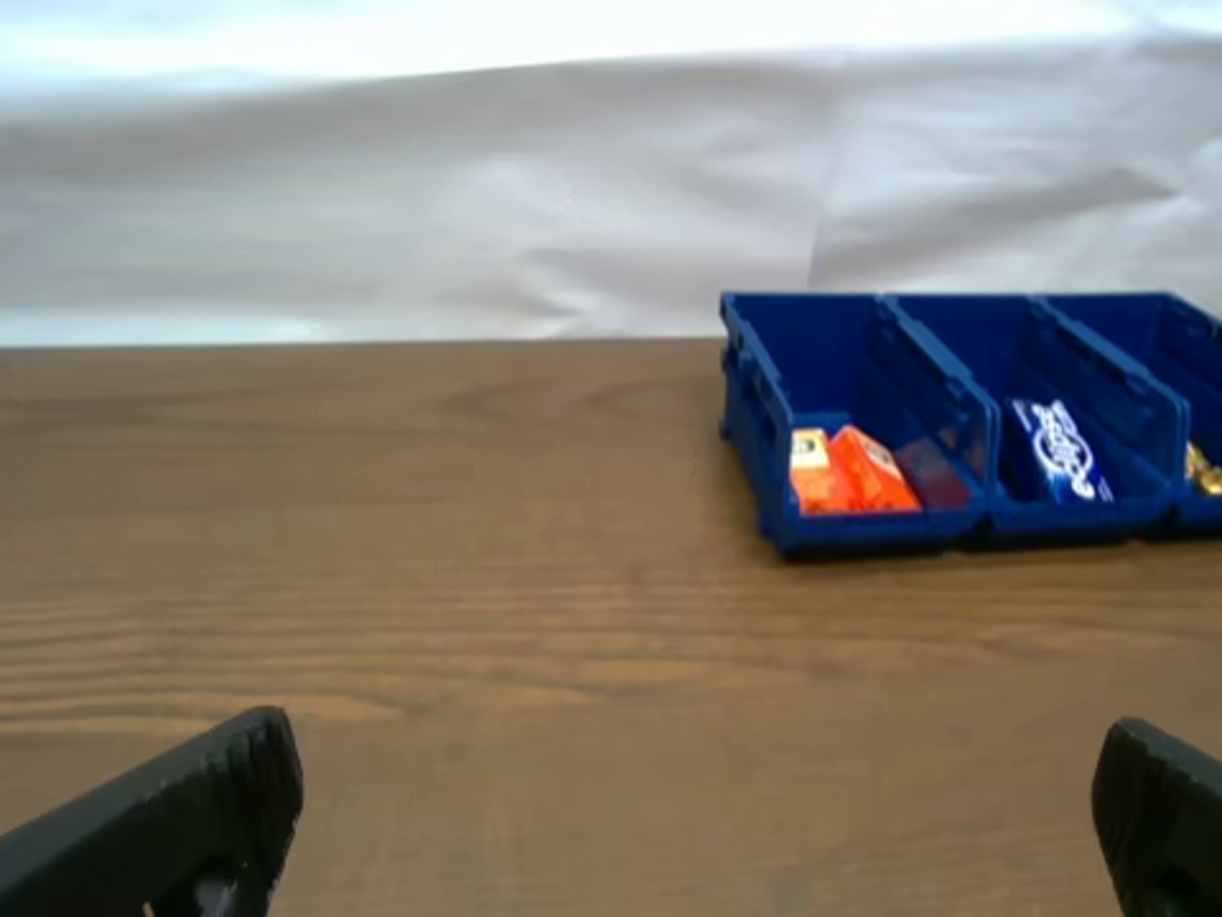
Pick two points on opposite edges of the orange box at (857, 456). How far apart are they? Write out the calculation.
Real size ~ 5.1 cm
Edges: (841, 428), (889, 510)
Apparent size = sqrt((889 - 841)**2 + (510 - 428)**2) = 95 px
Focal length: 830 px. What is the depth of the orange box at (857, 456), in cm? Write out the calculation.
Distance = focal length * real size / apparent size = 830 * 5.1 / 95 = 44.6 cm
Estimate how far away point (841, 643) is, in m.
0.36
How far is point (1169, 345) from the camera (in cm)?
51.2
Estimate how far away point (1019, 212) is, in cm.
60.8
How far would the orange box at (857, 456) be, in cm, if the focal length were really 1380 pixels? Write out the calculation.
Distance = focal length * real size / apparent size = 1380 * 5.1 / 95 = 74.1 cm
